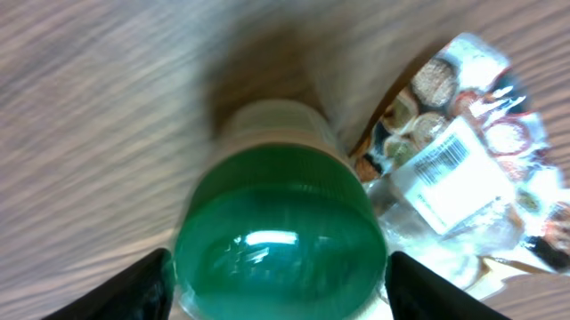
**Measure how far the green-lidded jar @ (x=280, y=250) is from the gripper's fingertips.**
2.5 centimeters

